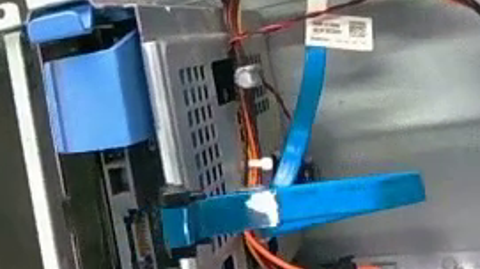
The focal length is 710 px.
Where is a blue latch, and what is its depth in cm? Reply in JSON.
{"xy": [257, 207], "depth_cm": 15.0}
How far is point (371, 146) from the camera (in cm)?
31.4
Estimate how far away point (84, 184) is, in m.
0.20
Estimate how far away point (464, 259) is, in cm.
30.1
